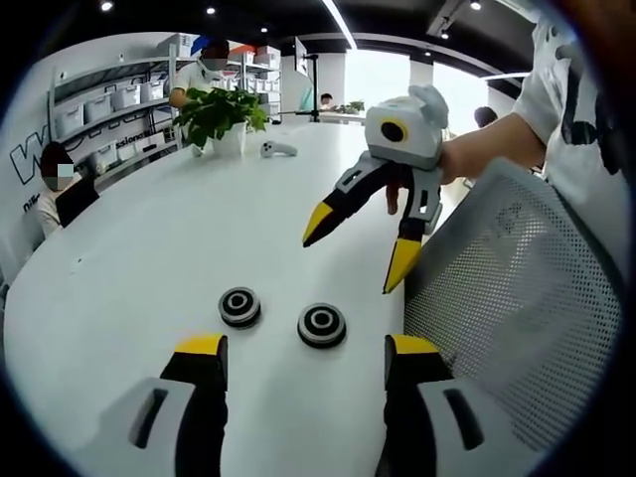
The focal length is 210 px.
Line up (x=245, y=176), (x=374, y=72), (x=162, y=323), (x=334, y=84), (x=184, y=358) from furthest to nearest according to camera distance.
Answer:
(x=334, y=84)
(x=374, y=72)
(x=245, y=176)
(x=162, y=323)
(x=184, y=358)

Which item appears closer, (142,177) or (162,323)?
(162,323)

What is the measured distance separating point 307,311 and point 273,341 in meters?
0.044

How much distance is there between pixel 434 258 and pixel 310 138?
3.024ft

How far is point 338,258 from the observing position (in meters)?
0.272

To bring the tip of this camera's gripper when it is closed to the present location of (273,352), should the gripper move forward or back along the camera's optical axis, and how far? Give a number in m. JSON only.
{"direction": "forward", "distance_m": 0.054}

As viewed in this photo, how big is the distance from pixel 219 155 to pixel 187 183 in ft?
0.903

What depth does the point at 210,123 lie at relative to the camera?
58.8 centimetres

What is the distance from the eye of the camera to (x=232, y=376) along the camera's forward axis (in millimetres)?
147

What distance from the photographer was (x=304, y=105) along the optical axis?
169.8cm

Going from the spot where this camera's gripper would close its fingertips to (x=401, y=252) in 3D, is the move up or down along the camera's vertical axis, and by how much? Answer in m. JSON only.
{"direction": "up", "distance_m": 0.050}

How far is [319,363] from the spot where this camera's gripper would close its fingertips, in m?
0.067

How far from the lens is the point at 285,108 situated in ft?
14.508

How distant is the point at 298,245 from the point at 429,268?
0.179m

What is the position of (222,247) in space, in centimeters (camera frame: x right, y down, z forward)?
(-13.6, 0.7, 28.4)

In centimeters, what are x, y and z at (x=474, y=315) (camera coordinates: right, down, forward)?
(15.5, 7.1, 15.3)

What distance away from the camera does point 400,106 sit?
14.6 cm

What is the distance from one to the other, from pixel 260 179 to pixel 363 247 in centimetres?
33.2

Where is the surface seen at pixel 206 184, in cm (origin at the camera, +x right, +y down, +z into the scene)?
(-29.1, -15.5, 48.9)

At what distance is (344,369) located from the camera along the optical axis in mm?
159

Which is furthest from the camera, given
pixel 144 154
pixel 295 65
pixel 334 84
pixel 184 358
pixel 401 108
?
pixel 334 84

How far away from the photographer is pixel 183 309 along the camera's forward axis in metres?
0.196

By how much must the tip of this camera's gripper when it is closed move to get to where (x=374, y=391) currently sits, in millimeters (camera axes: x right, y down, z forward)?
(46, 67, 25)

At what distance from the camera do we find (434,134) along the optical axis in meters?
0.152

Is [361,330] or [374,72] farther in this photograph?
[374,72]

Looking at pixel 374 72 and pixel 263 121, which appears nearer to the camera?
pixel 263 121

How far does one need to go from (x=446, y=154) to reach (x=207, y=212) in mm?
406
